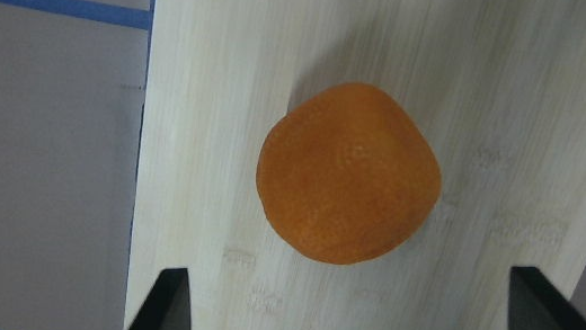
The axial distance from the jaws to the orange is 3.9 centimeters.
To aim directly at the orange, the end effector must shift, in its own camera frame, up.
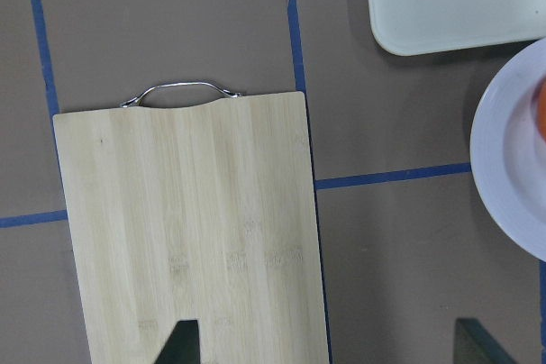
The axial distance from the jaws to the white round plate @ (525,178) is 27.2 centimeters.
To aim directly at the white round plate, the end effector must shift, in its own camera frame, up.
